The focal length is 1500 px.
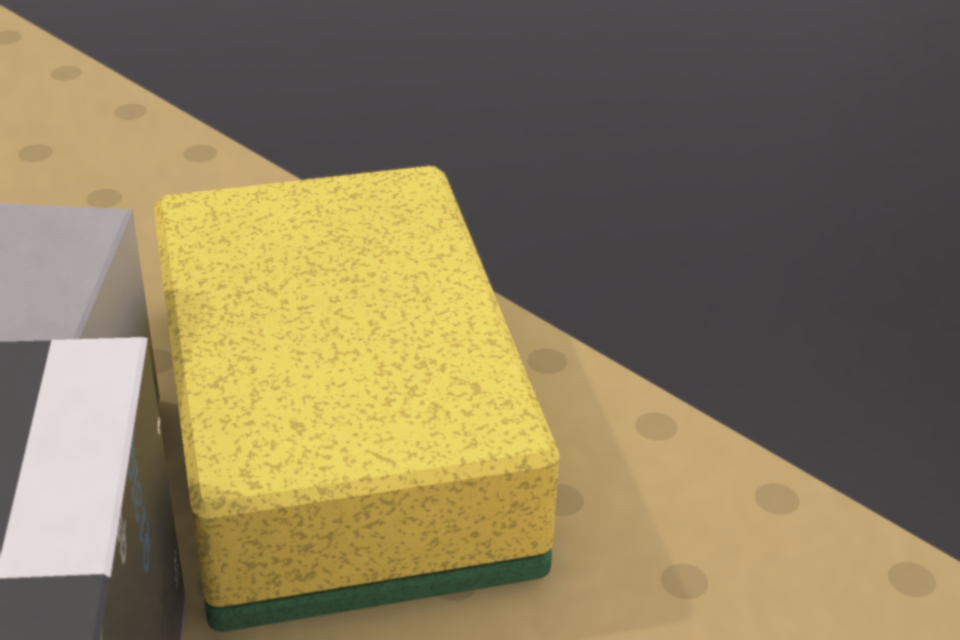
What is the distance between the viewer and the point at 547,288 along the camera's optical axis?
6.310ft

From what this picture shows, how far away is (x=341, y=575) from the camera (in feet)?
0.908

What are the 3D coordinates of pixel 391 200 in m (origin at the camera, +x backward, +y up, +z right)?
(-0.336, 0.027, -0.020)

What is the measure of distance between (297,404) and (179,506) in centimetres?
4.3

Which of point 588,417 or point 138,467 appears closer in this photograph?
point 138,467

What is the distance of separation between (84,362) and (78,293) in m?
0.039

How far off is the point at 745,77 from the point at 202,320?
216.5cm

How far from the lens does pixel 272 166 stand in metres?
0.408

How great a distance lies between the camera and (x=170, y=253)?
318mm

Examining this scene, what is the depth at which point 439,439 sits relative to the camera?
0.274 metres

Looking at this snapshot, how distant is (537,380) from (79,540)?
5.81 inches

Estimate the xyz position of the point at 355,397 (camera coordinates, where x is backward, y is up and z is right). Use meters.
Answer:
(-0.283, -0.015, -0.024)

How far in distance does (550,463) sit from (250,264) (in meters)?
0.084

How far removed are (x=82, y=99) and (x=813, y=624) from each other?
26.3 cm

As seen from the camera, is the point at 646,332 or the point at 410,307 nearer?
the point at 410,307

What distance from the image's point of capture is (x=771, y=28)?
2512 millimetres

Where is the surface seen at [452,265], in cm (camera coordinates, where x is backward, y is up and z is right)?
(-31.7, 1.2, -0.6)

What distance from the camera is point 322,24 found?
2.488 metres

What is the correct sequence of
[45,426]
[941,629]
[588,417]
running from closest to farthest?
[45,426] → [941,629] → [588,417]

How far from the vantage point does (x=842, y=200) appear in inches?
82.73

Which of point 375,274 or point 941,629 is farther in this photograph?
point 375,274

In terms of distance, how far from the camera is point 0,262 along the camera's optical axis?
0.283 meters

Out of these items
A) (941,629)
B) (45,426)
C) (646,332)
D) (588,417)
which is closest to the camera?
(45,426)
